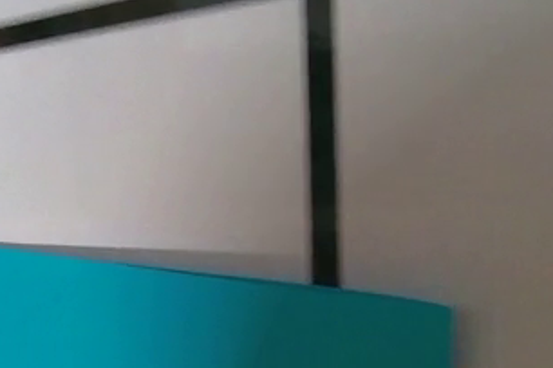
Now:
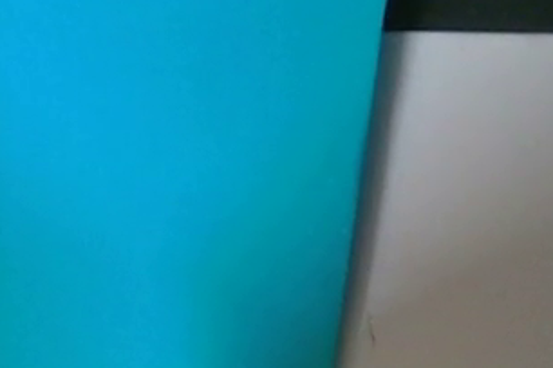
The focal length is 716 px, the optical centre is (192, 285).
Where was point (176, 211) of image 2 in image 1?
out of view
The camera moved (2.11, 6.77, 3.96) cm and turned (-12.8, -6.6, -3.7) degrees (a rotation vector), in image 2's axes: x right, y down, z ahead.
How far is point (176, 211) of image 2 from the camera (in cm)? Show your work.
Match in image 1: out of view, so can't triangulate
Depth by eye: about 7.8 cm
